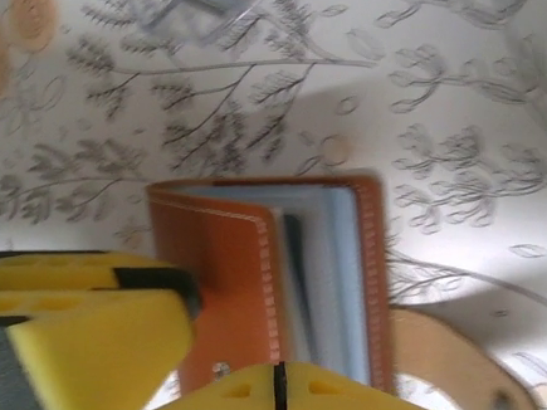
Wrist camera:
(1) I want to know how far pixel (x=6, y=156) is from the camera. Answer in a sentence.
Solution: The distance from the camera to pixel (x=6, y=156) comes out to 22.7 cm.
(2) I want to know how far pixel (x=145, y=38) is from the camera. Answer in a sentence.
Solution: The distance from the camera to pixel (x=145, y=38) comes out to 17.0 cm.
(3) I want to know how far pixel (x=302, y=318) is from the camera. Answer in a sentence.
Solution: The distance from the camera to pixel (x=302, y=318) comes out to 13.6 cm.
